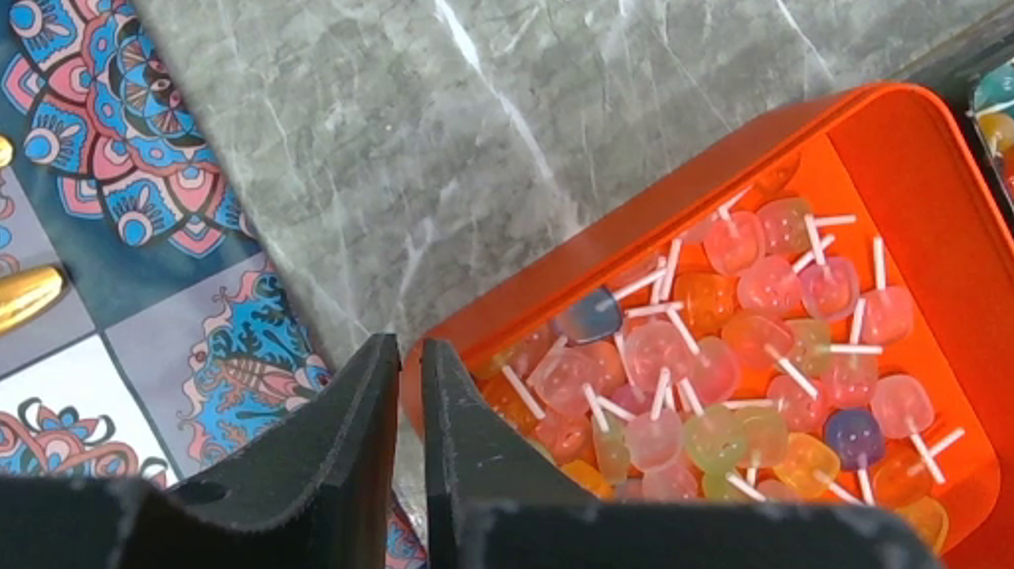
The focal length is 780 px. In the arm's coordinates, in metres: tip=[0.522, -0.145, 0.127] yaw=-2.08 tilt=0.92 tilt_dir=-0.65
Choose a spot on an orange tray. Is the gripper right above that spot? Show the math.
Orange tray: pixel (884, 157)
Spot straight below the gripper: (367, 328)
Gap right in the picture ≈ 0.172 m
Gap up in the picture ≈ 0.058 m
Picture right, in the arm's axes = (cos(yaw), sin(yaw)) = (cos(-2.08), sin(-2.08)) = (-0.487, -0.873)
Picture up, in the arm's axes = (-sin(yaw), cos(yaw)) = (0.873, -0.487)
Move = gap right · picture right + gap up · picture up = 0.172 · (-0.487, -0.873) + 0.058 · (0.873, -0.487) = (-0.033, -0.178) m
Target = tip + move = (0.522, -0.145) + (-0.033, -0.178) = (0.489, -0.323) m
Length of the move = √((-0.033)² + (-0.178)²) = 0.181 m
Lined up (within 0.02 m)? 0.181 ≥ 0.02, so no
